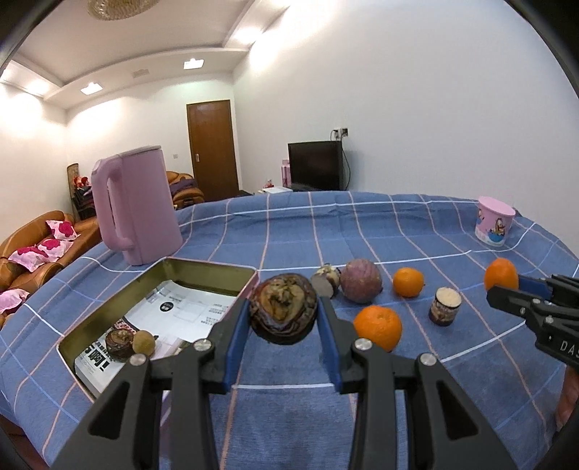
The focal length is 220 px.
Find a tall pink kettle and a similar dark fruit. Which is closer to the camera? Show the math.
Tall pink kettle: at (133, 203), depth ≈ 31.9 cm
Similar dark fruit: at (284, 302), depth ≈ 10.9 cm
Comparison: 10.9 < 31.9
Closer to the camera: similar dark fruit
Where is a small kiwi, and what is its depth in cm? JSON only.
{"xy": [143, 341], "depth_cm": 16.5}
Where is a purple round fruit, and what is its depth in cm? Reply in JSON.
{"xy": [360, 280], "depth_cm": 21.6}
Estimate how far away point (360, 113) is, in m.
1.35
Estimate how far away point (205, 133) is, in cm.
371.6
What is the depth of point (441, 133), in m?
0.87
